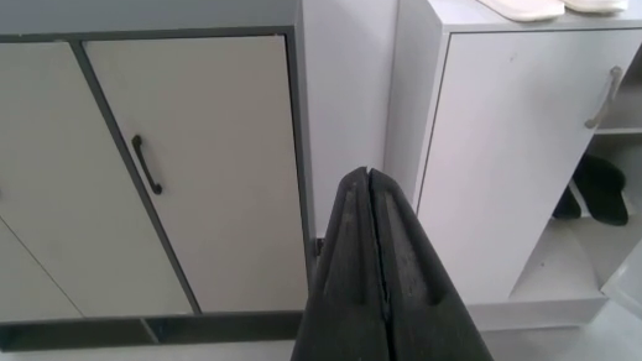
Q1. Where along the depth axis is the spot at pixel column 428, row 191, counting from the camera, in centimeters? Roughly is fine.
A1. Roughly 60 cm.

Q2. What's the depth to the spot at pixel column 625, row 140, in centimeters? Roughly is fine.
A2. That's 76 cm.

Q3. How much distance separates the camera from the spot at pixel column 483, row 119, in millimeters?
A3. Estimated at 514 mm.

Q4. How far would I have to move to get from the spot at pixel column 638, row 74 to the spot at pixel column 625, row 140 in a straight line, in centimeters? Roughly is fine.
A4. My estimate is 12 cm.

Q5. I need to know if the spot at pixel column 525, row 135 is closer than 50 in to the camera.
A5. Yes.

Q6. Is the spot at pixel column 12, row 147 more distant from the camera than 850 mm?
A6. No.

